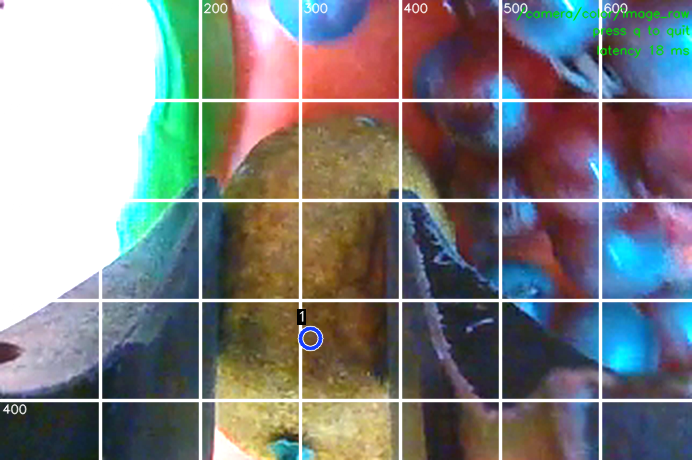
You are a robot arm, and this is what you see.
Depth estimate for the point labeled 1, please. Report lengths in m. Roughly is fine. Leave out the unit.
0.12
